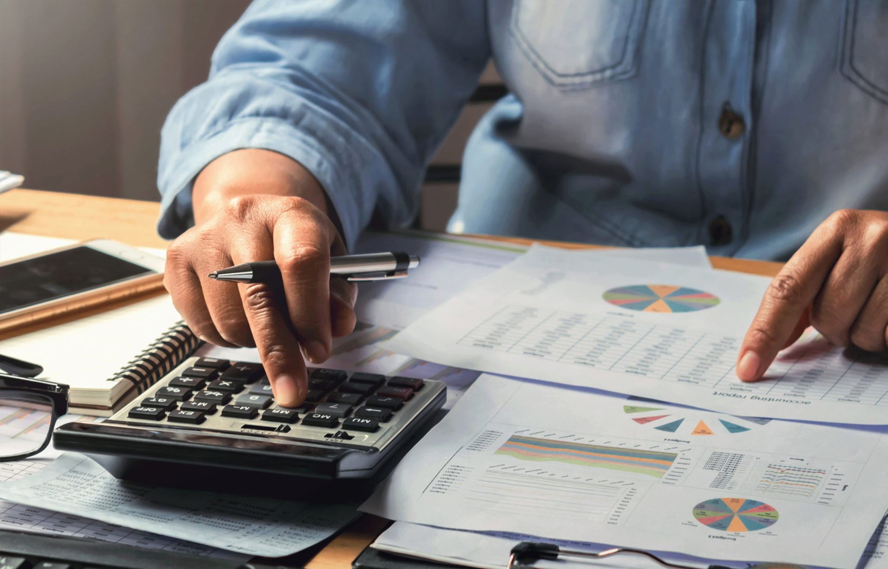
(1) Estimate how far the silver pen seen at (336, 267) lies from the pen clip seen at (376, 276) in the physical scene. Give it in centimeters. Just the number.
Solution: 3.4
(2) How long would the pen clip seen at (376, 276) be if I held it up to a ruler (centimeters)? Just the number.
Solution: 3.5
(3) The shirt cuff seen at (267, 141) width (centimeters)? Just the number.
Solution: 10.8
